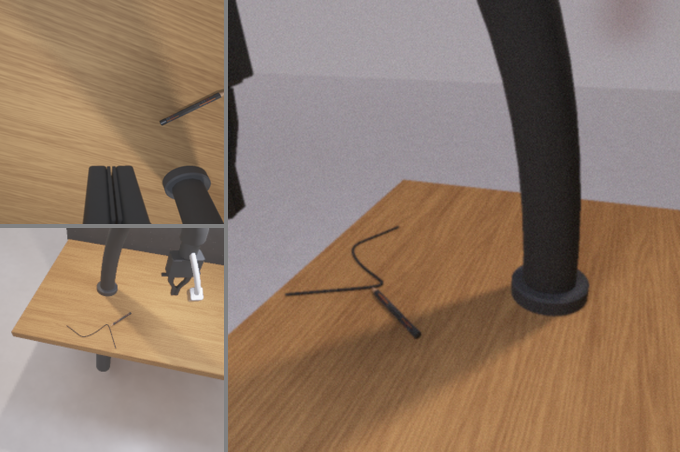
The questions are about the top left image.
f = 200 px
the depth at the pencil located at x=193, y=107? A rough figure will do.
The pencil located at x=193, y=107 sits about 12 inches away.
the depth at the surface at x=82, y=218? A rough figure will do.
The surface at x=82, y=218 sits about 20 inches away.
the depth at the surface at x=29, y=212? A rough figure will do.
The surface at x=29, y=212 sits about 19 inches away.
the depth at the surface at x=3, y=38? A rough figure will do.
The surface at x=3, y=38 sits about 10 inches away.
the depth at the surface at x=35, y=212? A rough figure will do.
The surface at x=35, y=212 sits about 19 inches away.
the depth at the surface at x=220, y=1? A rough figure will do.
The surface at x=220, y=1 sits about 10 inches away.
